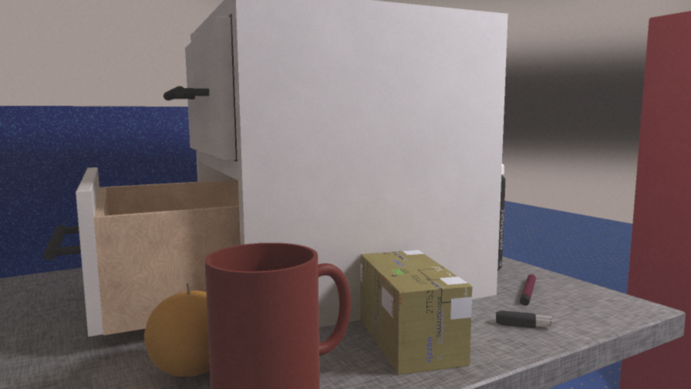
[INFO] which farther the plug @ (522,319) vs the mug @ (268,316): plug
[INFO] which farther the pen @ (527,290) vs the box @ (416,311): pen
[INFO] which farther the spot at pixel (413,218) vs the spot at pixel (311,283): spot at pixel (413,218)
